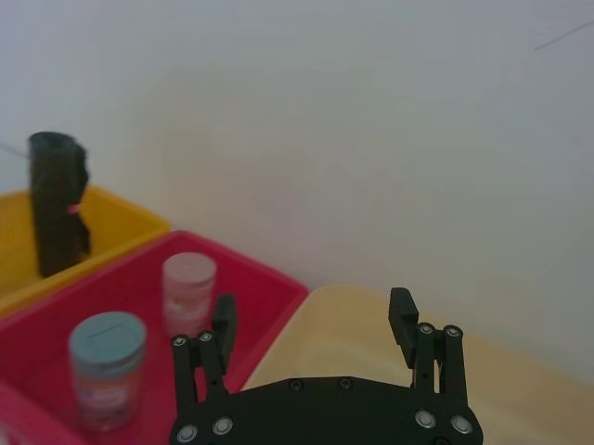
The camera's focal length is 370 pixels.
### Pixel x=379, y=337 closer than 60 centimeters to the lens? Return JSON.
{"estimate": true}

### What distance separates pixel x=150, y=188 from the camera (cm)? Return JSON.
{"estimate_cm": 56.3}

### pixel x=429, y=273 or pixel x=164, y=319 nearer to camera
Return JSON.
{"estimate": "pixel x=164, y=319"}

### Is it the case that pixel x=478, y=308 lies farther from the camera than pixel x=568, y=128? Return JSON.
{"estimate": true}

